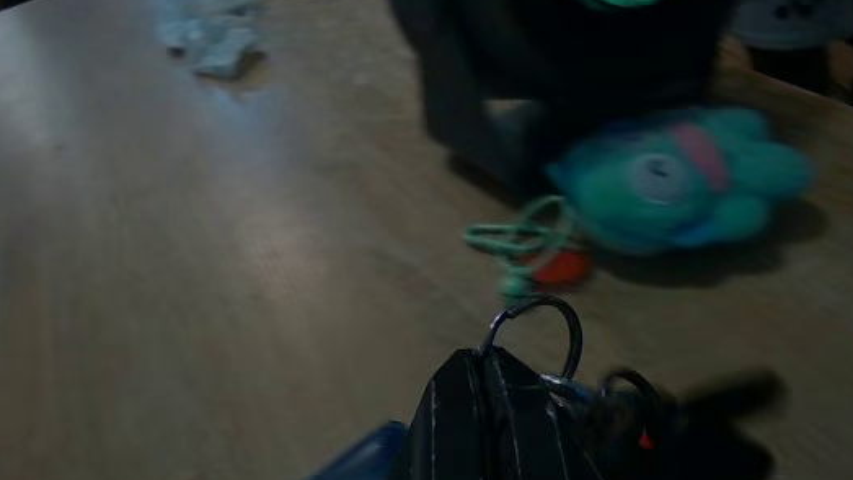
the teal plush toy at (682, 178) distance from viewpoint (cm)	25
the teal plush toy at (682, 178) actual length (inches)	4
